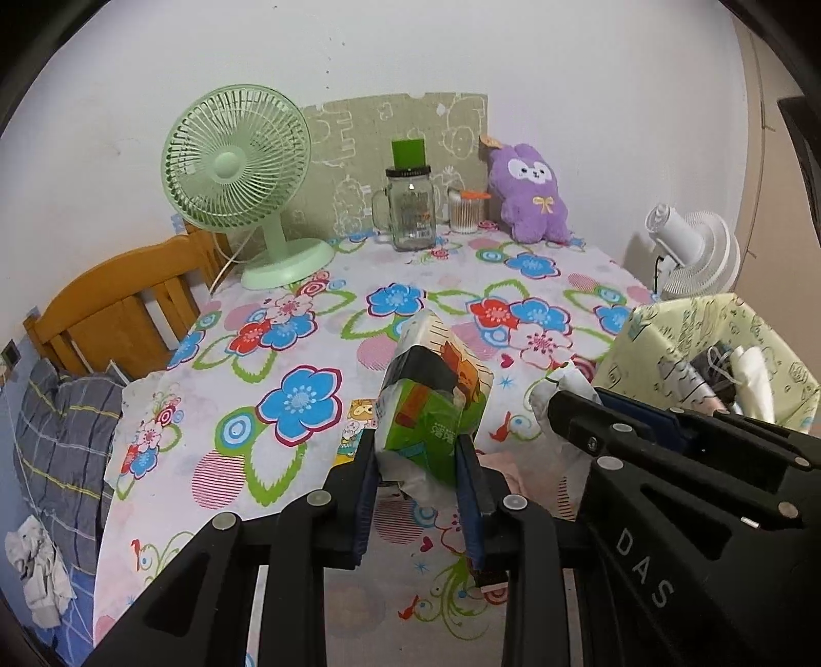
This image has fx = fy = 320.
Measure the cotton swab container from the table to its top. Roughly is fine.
8 cm
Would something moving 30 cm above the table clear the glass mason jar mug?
yes
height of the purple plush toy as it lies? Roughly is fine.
15 cm
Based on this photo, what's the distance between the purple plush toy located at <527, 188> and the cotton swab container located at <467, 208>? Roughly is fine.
12 cm
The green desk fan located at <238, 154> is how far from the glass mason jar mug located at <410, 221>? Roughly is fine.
28 cm
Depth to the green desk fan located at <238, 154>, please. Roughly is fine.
28 cm
